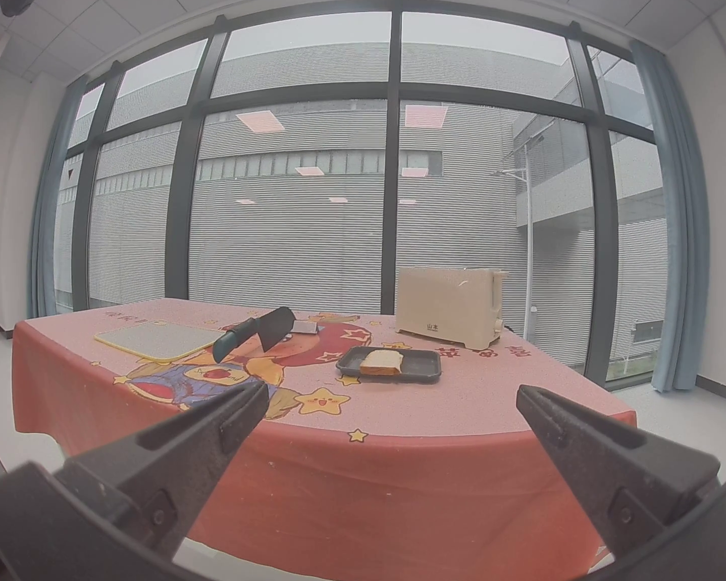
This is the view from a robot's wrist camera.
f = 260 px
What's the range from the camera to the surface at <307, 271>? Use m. 1.67 metres
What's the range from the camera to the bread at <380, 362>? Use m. 0.38 metres
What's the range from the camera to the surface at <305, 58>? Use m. 1.48 metres
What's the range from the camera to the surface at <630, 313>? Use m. 1.39 metres
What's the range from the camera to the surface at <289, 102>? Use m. 1.50 metres
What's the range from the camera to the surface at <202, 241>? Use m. 1.75 metres
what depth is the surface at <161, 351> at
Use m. 0.42 metres
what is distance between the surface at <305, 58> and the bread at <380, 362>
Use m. 2.13 metres
